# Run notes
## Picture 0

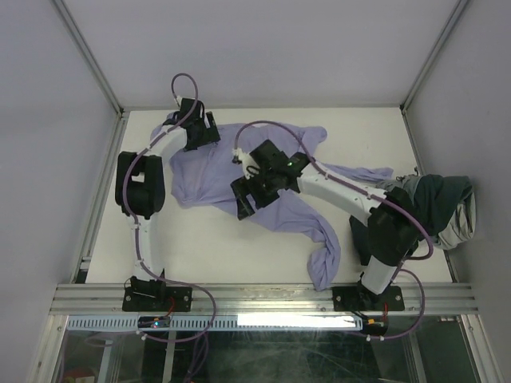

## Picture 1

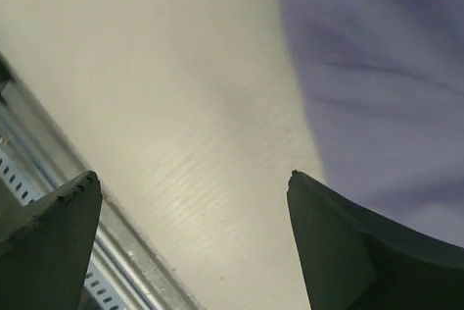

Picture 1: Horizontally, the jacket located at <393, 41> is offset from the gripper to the right.
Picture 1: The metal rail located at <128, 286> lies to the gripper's left.
